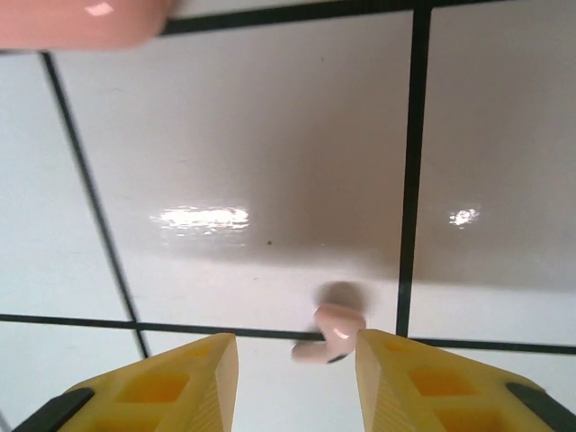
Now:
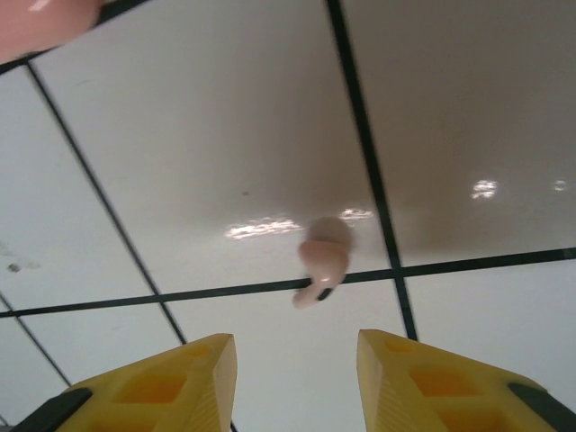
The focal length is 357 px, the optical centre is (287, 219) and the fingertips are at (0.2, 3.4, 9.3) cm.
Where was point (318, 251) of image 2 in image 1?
[333, 313]
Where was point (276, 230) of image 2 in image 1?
[290, 283]
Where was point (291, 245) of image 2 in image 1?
[302, 300]
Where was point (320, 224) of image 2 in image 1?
[339, 288]
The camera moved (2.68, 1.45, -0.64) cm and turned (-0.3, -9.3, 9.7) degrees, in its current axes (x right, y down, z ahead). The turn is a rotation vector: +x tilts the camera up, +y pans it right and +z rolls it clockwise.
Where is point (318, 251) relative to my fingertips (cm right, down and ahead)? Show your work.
In image 1: (333, 313)
Lens distortion: small
Without the rotation = (333, 313) rotated by (0.3, 9.3, -9.7) degrees = (409, 300)
Parallax in x = 409 − 318 = 91 px
Pixels from centre = 409 − 287 = 122 px
Depth = (focal length × move right − pixels from centre × move ahead) / parallax = (357 × 2.68 − 122 × (-0.64)) / 91 = (956.76 − (-78.08)) / 91 = 1034.84 / 91 = 11.4 cm
Right of the camera = (x − centre x) × depth / focal length = (318 − 287) × 11.4 / 357 = 1.0 cm
Down from the camera = (y − centre y) × depth / focal length = (251 − 219) × 11.4 / 357 = 1.0 cm
Offset = (right, down, depth) − fingertips = (1.0, 1.0, 11.4) − (0.2, 3.4, 9.3) = (0.8, -2.4, 2.1) cm
Would closing now pinch that exact spot? no
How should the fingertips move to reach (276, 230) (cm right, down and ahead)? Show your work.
In image 1: (290, 283)
Lens distortion: small
Without the rotation = (290, 283) rotated by (0.3, 9.3, -9.7) degrees = (359, 276)
Parallax in x = 359 − 276 = 83 px
Pixels from centre = 359 − 287 = 72 px
Depth = (focal length × move right − pixels from centre × move ahead) / parallax = (357 × 2.68 − 72 × (-0.64)) / 83 = (956.76 − (-46.08)) / 83 = 1002.84 / 83 = 12.1 cm
Right of the camera = (x − centre x) × depth / focal length = (276 − 287) × 12.1 / 357 = -0.4 cm
Down from the camera = (y − centre y) × depth / focal length = (230 − 219) × 12.1 / 357 = 0.4 cm
Offset = (right, down, depth) − fingertips = (-0.4, 0.4, 12.1) − (0.2, 3.4, 9.3) = (-0.6, -3.0, 2.8) cm
Would closing now pinch that exact spot? no
